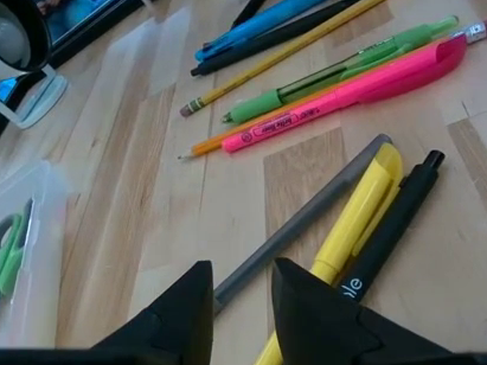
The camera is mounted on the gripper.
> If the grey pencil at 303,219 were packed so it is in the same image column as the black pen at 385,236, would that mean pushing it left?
no
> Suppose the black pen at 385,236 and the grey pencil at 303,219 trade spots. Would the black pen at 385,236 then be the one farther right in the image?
no
